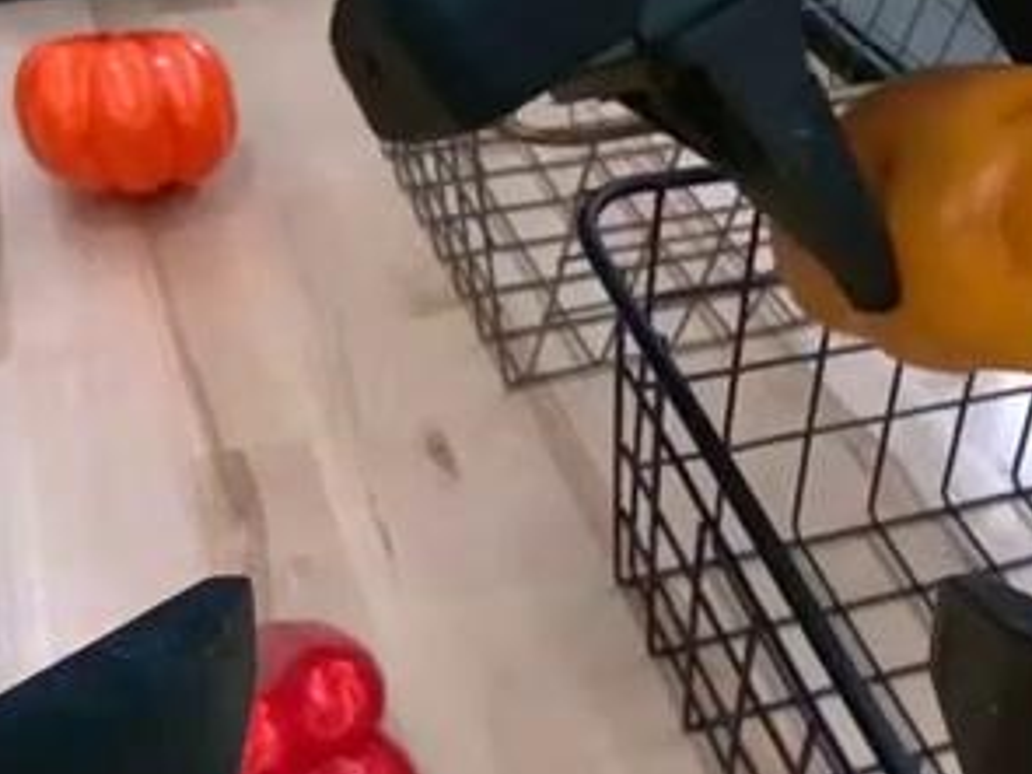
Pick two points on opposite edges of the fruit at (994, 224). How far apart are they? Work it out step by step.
Actual span ≈ 5.7 cm
Endpoints: (989, 367), (1000, 66)
Apparent span = sqrt((1000 - 989)^2 + (367 - 66)^2) = 301 px
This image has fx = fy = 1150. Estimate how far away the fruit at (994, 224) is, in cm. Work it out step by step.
Distance = focal length * actual span / apparent span = 1150 * 5.7 / 301 = 21.8 cm
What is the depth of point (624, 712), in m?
0.32
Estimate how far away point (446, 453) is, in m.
0.38
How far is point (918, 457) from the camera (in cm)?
39.4
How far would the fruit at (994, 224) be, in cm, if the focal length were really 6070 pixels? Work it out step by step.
Distance = focal length * actual span / apparent span = 6070 * 5.7 / 301 = 114.9 cm
